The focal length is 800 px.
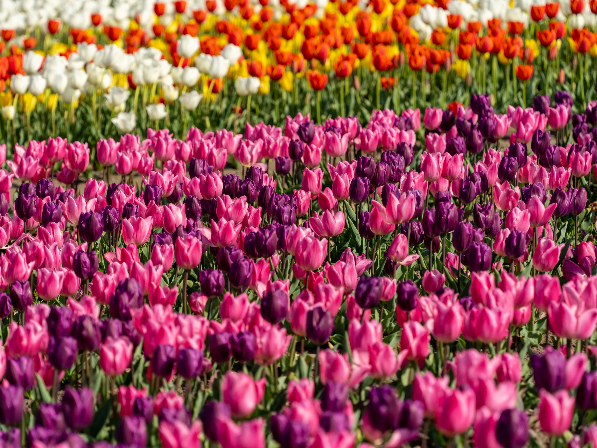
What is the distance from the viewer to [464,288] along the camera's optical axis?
391 centimetres

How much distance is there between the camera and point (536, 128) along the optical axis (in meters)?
5.69

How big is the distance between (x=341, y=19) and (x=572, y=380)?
1011 centimetres

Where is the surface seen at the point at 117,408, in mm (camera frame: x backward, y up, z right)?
(-3022, -700, -687)

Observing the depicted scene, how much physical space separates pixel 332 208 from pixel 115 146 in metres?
1.91

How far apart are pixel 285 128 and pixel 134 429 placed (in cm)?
413

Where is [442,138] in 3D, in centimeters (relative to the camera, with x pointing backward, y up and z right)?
(-544, 59, 98)

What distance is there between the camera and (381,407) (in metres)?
2.32

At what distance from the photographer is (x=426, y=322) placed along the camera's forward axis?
3.06 m

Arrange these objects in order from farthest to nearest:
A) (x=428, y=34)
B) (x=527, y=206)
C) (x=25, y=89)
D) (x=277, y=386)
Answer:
(x=428, y=34), (x=25, y=89), (x=527, y=206), (x=277, y=386)

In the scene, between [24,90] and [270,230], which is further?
[24,90]

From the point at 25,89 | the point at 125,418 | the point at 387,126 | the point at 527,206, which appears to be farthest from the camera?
the point at 25,89

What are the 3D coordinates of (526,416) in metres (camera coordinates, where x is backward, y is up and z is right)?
(-2.73, -0.66, 0.78)

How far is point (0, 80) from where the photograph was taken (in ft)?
24.7

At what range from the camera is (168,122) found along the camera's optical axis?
26.2ft

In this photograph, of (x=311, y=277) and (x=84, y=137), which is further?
(x=84, y=137)

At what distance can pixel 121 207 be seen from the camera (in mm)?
4432

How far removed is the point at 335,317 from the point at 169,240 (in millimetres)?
896

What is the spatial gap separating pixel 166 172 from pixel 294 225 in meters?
1.26

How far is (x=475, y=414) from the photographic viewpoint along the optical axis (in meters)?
2.48

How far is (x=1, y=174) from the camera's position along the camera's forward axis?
16.4 ft

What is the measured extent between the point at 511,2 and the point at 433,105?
473cm
